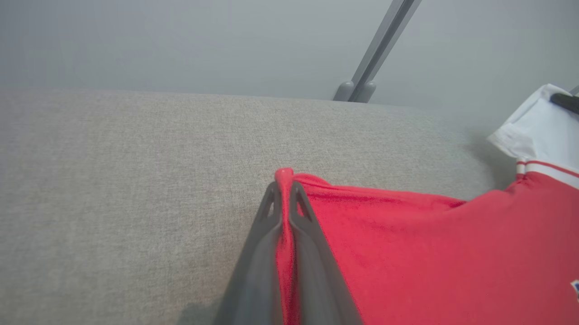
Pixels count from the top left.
Q1. Measure how far the point at (62,149) and the point at (507,254) are from each other. Use centimetres. Digits only.
A1. 30.1

Q2. Measure how far the point at (193,73) and the point at (206,123) are from each other. Use centimetres. Digits only.
A2. 23.6

Q3. Measure how far the point at (337,155) and the point at (482,299) are from each other. Use centimetres. Digits only.
A3. 13.6

Q4. What's the range from the camera to the point at (206,275)? Use centimetres. Digits only.
A4. 10.9

Q5. From the camera's point of view, is the point at (62,149) more than 6.1cm away? Return a boolean.
A5. True

